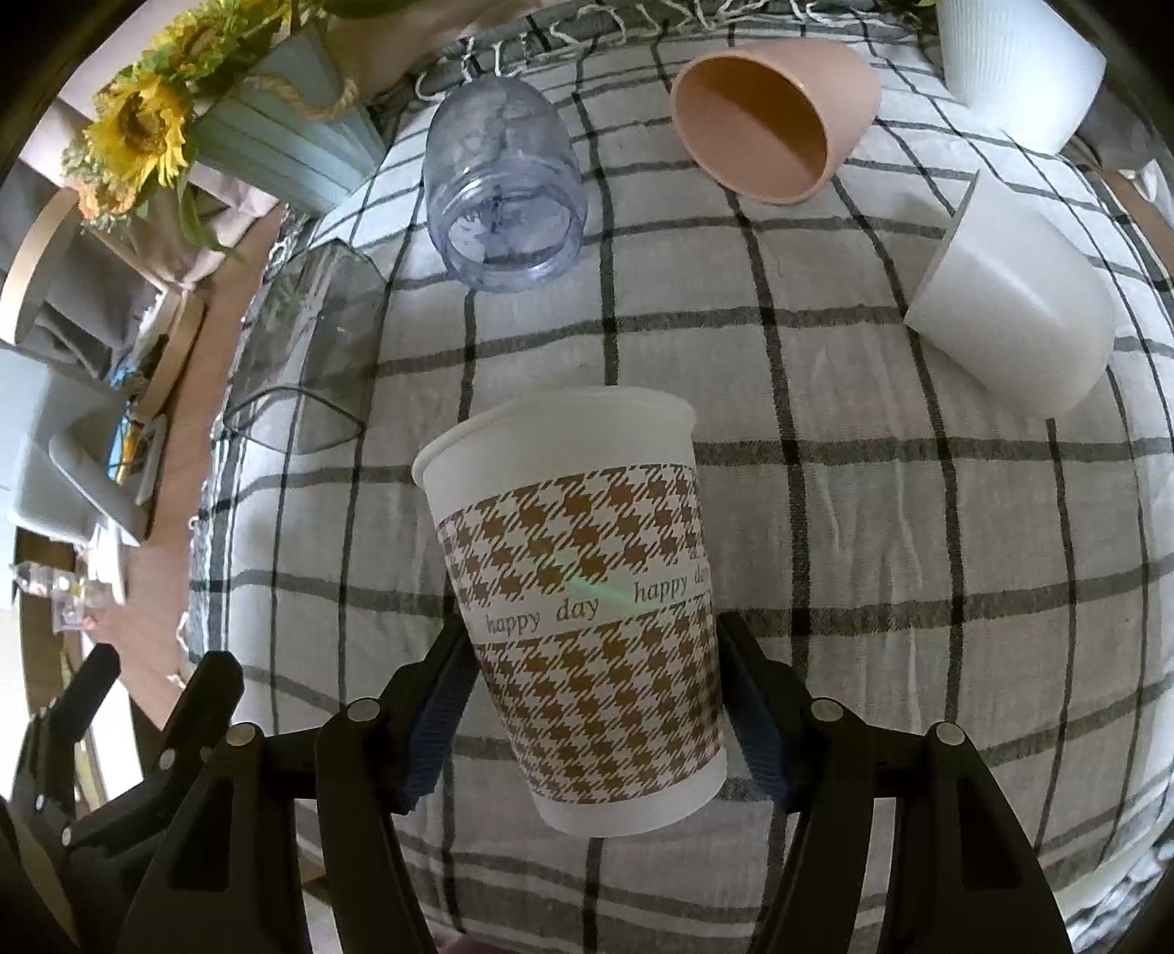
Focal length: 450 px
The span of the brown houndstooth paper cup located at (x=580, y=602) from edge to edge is 5cm.
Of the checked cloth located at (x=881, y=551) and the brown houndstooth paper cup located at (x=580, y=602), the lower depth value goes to the brown houndstooth paper cup.
